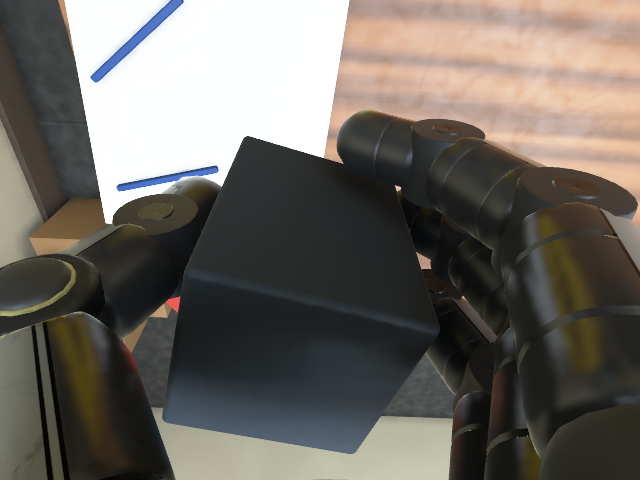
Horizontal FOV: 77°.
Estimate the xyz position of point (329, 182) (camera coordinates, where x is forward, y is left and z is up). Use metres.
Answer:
(0.138, -0.003, 0.020)

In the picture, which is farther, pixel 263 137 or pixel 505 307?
pixel 263 137

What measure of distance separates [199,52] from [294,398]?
15.69 inches

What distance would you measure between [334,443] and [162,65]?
41.8cm

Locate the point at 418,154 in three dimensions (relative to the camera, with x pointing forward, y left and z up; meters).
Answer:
(0.117, -0.028, 0.025)

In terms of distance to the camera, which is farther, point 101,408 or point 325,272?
point 325,272

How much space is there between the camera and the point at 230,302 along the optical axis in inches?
3.49

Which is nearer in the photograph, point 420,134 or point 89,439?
point 89,439

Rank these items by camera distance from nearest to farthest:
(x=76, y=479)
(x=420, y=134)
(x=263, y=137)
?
(x=76, y=479) < (x=420, y=134) < (x=263, y=137)

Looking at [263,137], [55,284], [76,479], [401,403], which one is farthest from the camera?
[401,403]

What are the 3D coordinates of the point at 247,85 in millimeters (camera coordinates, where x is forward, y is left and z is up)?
(428, 77, 164)

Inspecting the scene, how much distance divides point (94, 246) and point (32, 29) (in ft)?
4.52

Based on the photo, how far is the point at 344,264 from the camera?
0.10 metres

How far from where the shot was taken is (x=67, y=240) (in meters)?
1.22

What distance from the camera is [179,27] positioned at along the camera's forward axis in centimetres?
39.8

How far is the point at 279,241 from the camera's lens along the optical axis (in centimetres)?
10.2

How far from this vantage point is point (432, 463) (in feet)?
6.40

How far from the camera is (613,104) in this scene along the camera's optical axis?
0.43m

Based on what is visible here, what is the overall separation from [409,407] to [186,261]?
2212mm

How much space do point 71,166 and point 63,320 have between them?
1.51 meters

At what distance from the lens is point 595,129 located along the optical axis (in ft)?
1.48

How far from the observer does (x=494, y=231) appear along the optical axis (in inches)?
3.79

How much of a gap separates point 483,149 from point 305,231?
0.168 feet
